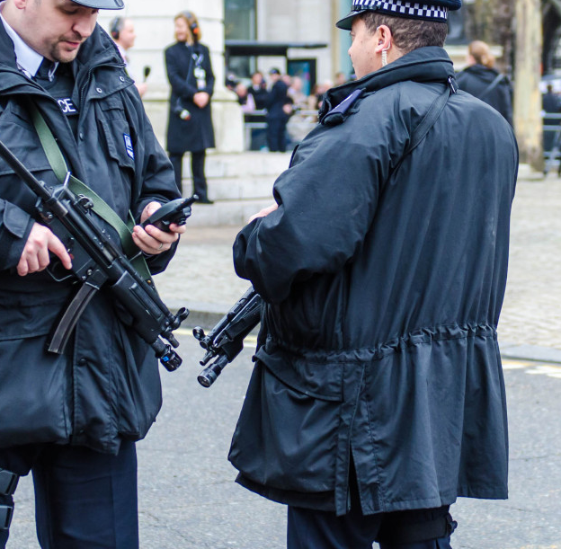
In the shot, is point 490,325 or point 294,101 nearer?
point 490,325

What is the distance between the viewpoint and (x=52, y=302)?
3323 mm

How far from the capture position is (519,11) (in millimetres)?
26296

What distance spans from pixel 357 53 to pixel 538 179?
21.5 m

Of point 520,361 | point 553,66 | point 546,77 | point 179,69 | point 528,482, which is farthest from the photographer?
point 553,66

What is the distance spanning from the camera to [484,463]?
11.3 ft

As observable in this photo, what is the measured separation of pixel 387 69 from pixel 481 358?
2.21ft

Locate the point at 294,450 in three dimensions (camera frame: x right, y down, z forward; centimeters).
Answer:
(3, 38, 329)

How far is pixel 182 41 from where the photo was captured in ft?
48.5

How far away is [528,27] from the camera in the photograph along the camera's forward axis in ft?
86.9

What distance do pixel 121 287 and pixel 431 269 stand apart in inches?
26.7

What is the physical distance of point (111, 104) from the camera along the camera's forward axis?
11.5 ft

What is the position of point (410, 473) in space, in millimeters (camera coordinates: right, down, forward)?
(274, 420, 3256)

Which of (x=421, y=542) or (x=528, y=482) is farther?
(x=528, y=482)

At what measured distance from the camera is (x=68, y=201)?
3286mm

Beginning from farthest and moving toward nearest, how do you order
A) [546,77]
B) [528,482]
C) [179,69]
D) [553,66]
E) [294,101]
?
[553,66] > [546,77] > [294,101] > [179,69] > [528,482]

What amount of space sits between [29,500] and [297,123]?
25048mm

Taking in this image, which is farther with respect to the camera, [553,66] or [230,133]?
[553,66]

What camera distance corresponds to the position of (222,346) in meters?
3.60

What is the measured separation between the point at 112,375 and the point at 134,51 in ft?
44.5

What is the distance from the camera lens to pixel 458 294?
337 cm

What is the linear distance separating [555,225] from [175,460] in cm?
1032

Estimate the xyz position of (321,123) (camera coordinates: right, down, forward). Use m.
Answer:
(0.09, -0.34, 3.38)
